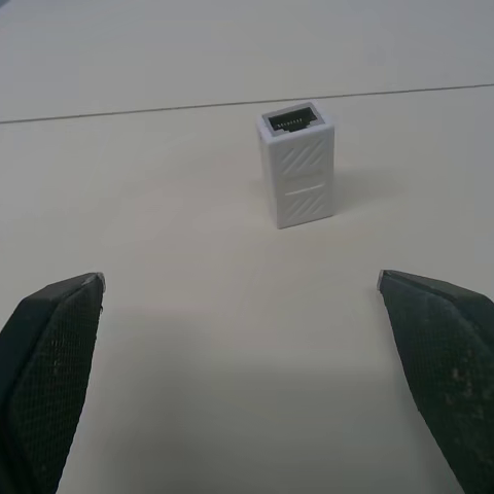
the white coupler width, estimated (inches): 0.8
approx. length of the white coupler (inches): 1.6
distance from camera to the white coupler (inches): 5.2
